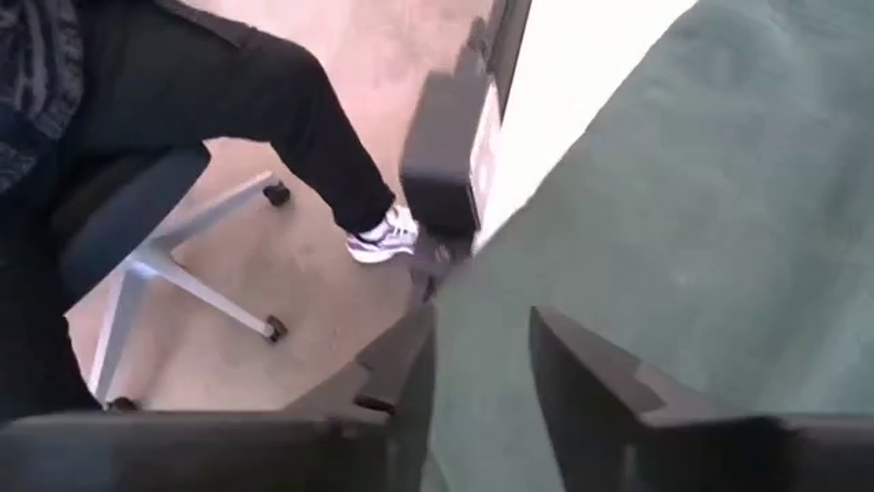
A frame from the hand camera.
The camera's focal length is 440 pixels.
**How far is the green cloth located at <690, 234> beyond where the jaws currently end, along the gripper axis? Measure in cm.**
7.5 cm

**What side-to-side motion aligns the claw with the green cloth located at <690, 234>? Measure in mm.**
Right 92 mm

